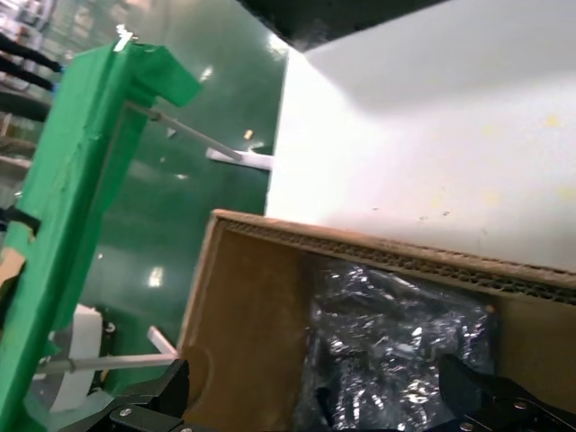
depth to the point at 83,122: 98.1 cm
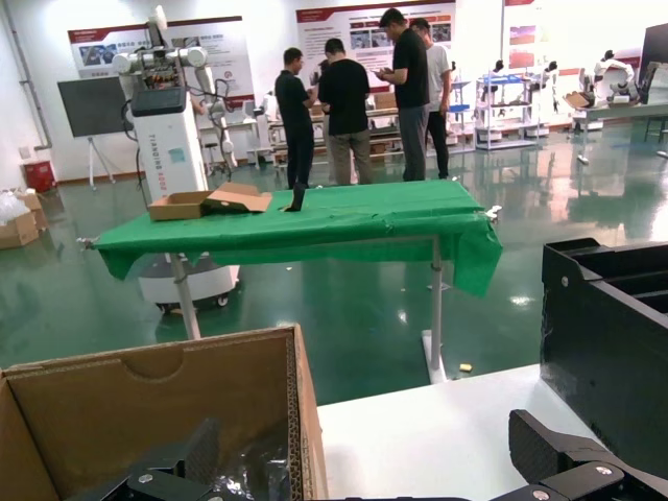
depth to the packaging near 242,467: 34.2 cm
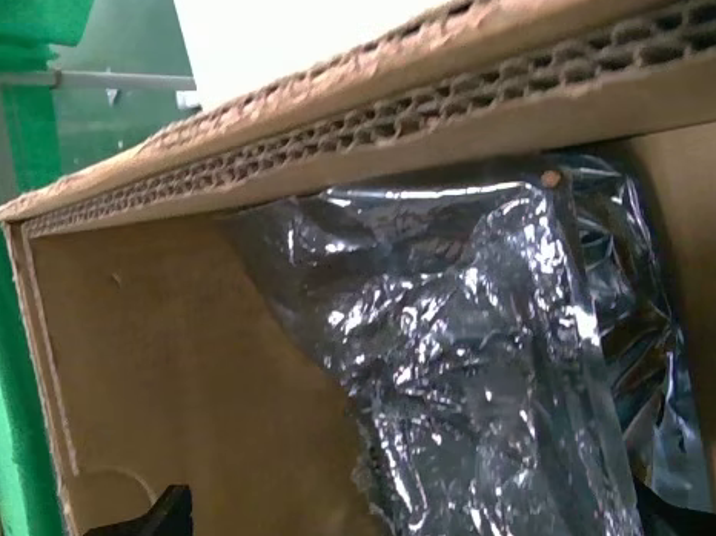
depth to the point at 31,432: 95.9 cm
